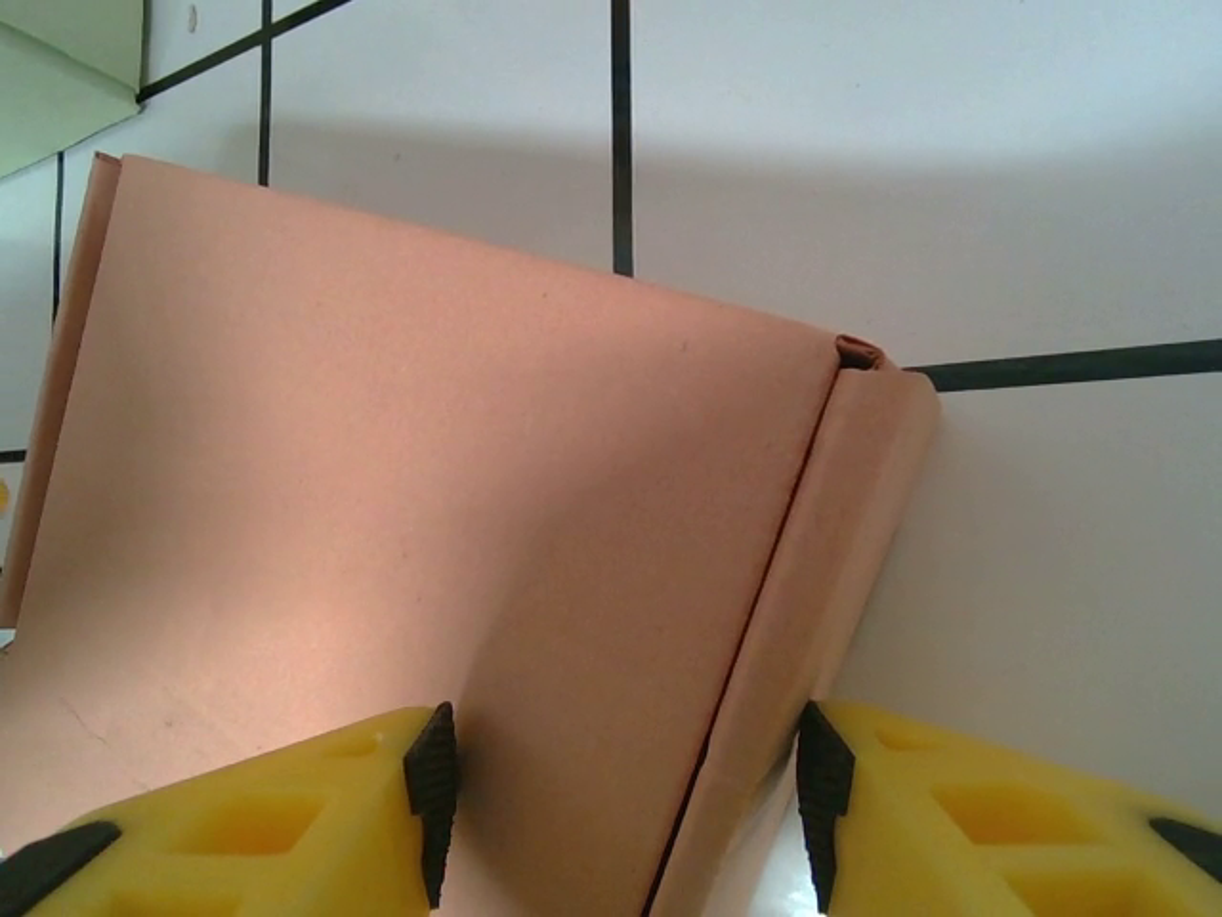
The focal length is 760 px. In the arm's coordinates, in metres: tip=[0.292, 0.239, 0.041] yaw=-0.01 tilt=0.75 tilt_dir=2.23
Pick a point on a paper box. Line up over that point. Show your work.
Paper box: pixel (363, 467)
Spot straight below the gripper: (627, 745)
Offset right in the image ≈ -0.035 m
Offset up in the image ≈ 0.036 m
Image right, in the arm's axes = (cos(yaw), sin(yaw)) = (cos(-0.01), sin(-0.01)) = (1.000, -0.010)
Image up, in the arm's axes = (-sin(yaw), cos(yaw)) = (0.010, 1.000)
Move = offset right × image right + offset up × image up = -0.035 × (1.000, -0.010) + 0.036 × (0.010, 1.000) = (-0.035, 0.036) m
New position = tip + move = (0.292, 0.239) + (-0.035, 0.036) = (0.257, 0.275) m
Distance to move = √((-0.035)² + 0.036²) = 0.050 m
Lined up before moving (within 0.02 m)? 0.050 ≥ 0.02, so no
